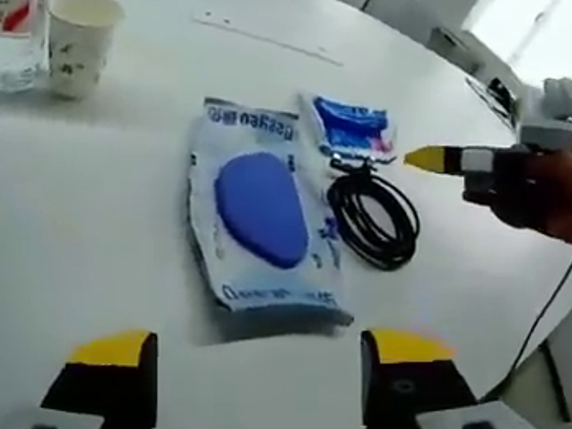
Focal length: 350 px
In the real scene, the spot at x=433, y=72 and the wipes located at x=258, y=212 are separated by 101 centimeters, point to point.
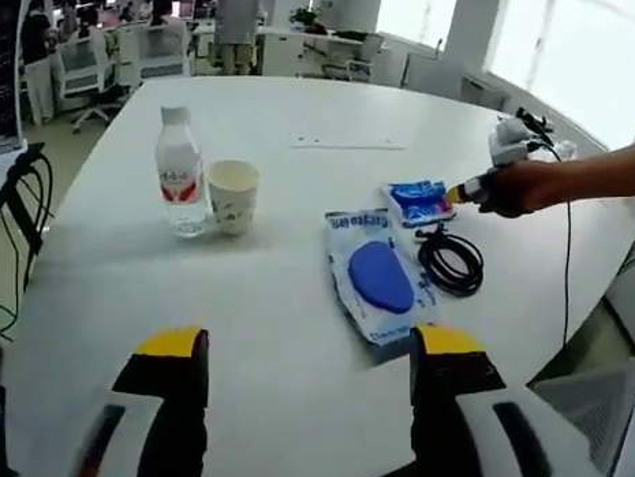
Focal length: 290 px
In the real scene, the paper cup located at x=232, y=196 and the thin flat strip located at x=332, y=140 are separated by 38 centimeters, point to point.
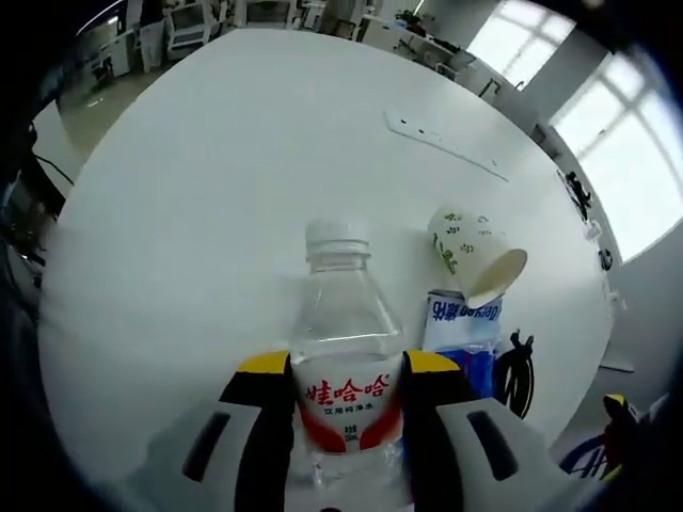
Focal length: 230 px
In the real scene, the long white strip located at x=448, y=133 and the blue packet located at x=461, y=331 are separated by 36 centimeters, point to point.
